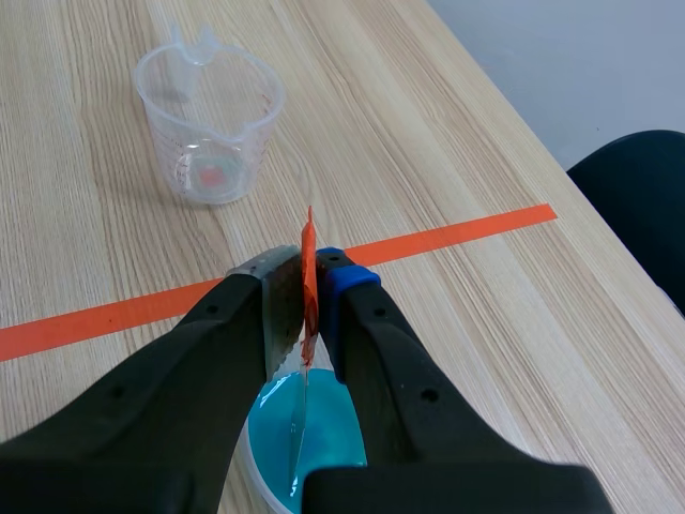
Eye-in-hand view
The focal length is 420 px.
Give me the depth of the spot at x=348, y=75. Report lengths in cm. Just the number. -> 46.7
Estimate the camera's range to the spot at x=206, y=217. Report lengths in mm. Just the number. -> 320
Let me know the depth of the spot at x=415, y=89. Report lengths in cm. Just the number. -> 49.0
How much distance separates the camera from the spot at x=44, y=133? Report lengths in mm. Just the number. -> 318
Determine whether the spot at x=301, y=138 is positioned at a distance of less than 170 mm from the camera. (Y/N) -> N
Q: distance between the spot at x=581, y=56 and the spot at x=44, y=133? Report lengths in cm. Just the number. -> 89.5
